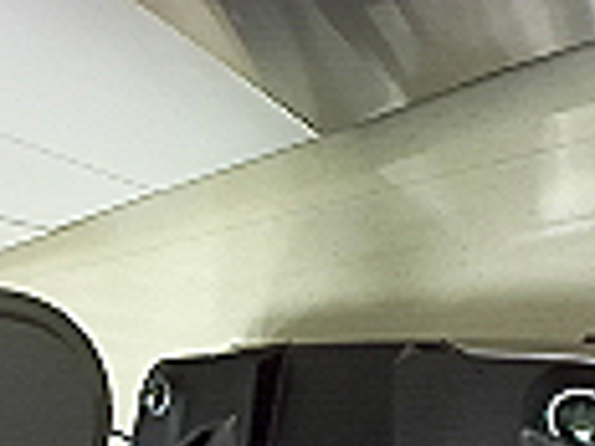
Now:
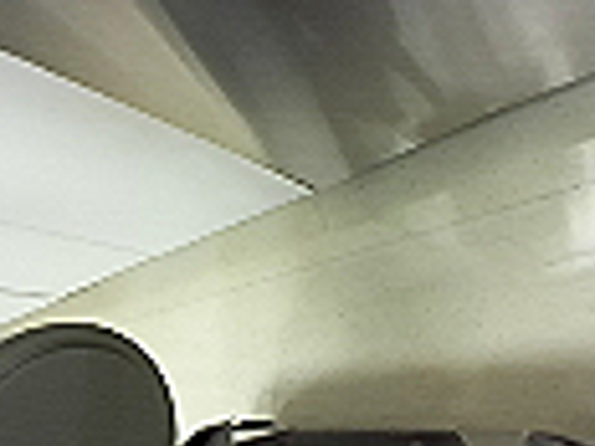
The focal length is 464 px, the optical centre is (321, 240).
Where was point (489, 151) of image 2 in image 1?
[486, 109]
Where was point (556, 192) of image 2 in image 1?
[542, 149]
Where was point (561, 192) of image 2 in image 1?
[547, 149]
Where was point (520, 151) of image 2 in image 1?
[513, 111]
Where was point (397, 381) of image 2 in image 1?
[384, 312]
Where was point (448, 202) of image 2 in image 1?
[444, 154]
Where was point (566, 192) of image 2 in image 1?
[552, 150]
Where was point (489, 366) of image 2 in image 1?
[468, 300]
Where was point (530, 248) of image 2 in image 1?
[514, 198]
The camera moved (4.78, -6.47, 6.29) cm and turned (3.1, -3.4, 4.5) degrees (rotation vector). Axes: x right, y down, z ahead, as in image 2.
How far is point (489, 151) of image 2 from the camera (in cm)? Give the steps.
In image 1: (486, 109)
Lens distortion: small
Without the rotation = (486, 109) rotated by (-3.1, 3.4, -4.5) degrees = (505, 119)
Disparity in y = 119 - 151 = -32 px
Pixels from centre = 119 - 240 = -121 px
Depth = (focal length * move down - pixels from centre * move ahead) / disparity = (464 * (-6.47) - (-121) * 6.29) / (-32) = (-3002.08 - (-761.09)) / (-32) = -2240.99 / (-32) = 70.0 cm
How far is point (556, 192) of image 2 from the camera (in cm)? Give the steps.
In image 1: (542, 149)
Lens distortion: small
Without the rotation = (542, 149) rotated by (-3.1, 3.4, -4.5) degrees = (567, 154)
Disparity in y = 154 - 192 = -38 px
Pixels from centre = 154 - 240 = -86 px
Depth = (focal length * move down - pixels from centre * move ahead) / disparity = (464 * (-6.47) - (-86) * 6.29) / (-38) = (-3002.08 - (-540.94)) / (-38) = -2461.14 / (-38) = 64.8 cm
